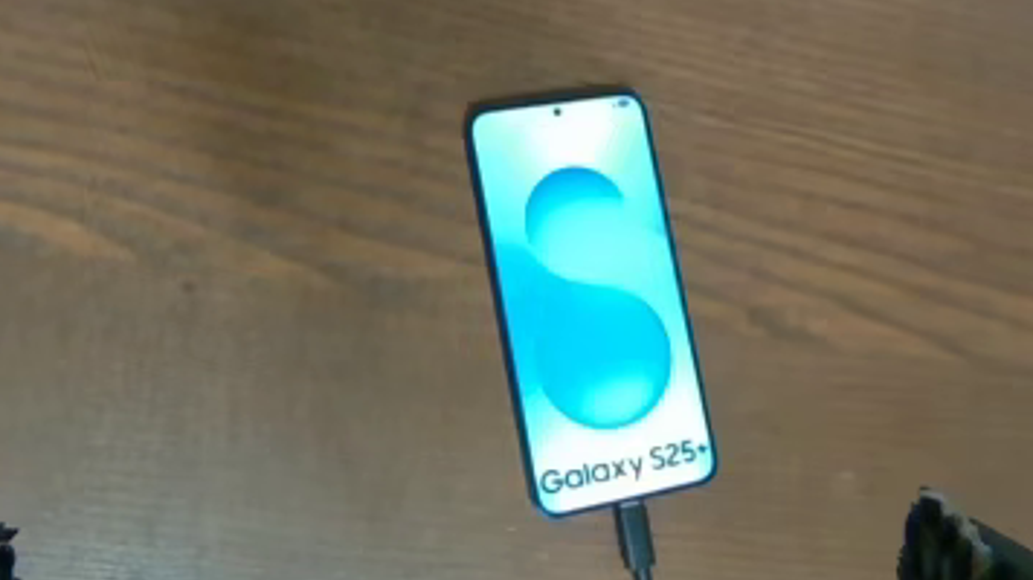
depth reading for the phone = 370 millimeters.
the phone width estimate = 73 millimeters.
the phone len = 158 millimeters.
